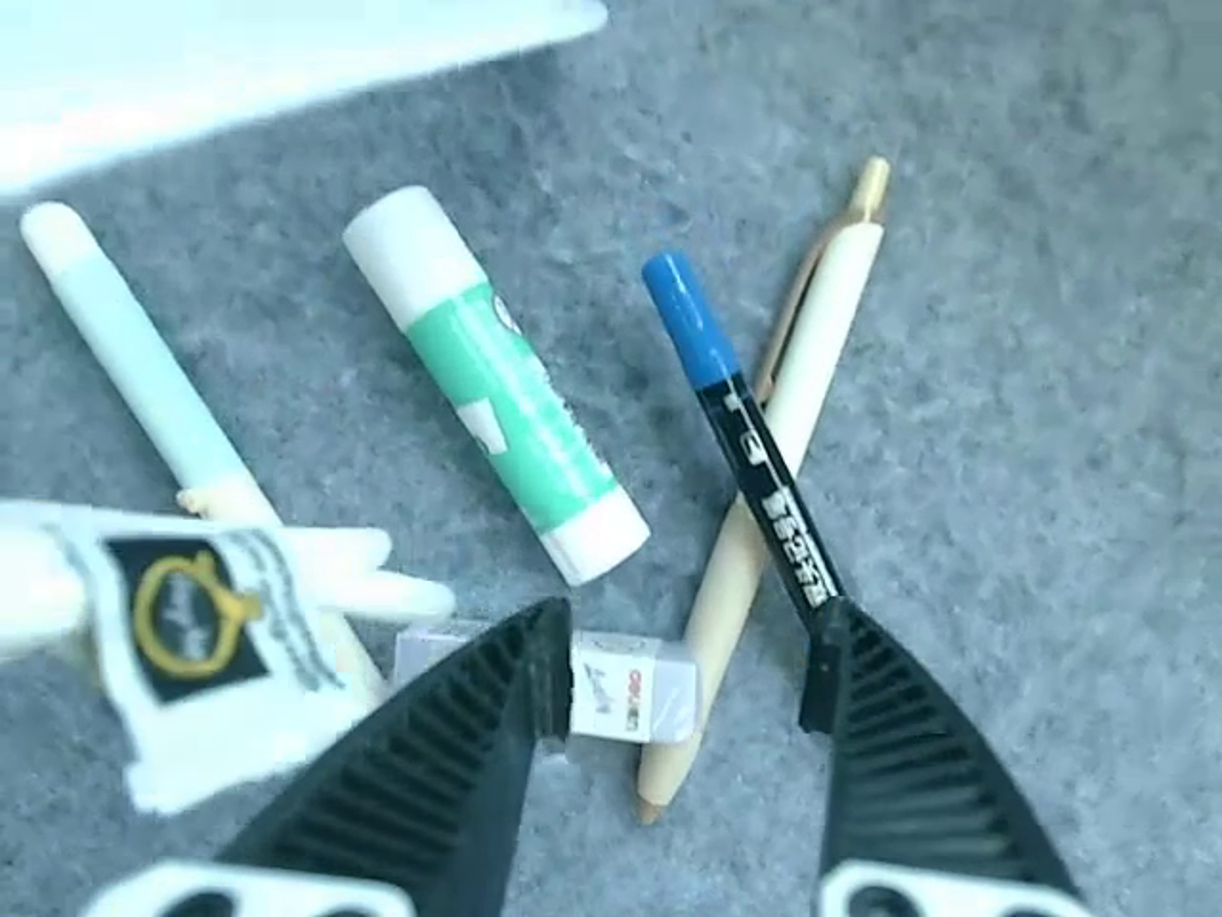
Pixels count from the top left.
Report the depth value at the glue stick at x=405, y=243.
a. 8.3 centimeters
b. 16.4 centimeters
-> b
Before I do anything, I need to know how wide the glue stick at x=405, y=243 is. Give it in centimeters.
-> 1.9 centimeters
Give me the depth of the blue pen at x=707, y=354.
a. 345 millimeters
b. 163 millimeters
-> b
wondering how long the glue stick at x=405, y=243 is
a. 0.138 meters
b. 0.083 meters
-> b
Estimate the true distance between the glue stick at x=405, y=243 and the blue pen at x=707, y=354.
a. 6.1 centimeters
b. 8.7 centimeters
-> a
